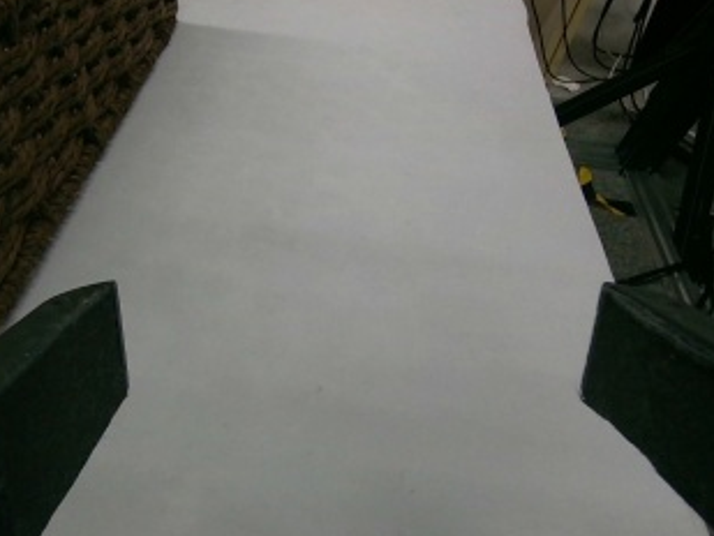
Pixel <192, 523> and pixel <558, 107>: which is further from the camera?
pixel <558, 107>
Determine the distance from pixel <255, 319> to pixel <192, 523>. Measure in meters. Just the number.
0.066
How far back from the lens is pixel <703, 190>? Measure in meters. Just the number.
1.097
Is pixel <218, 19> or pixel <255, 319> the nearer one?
pixel <255, 319>
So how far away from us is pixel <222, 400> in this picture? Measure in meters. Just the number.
0.151
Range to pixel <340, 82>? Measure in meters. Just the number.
0.277
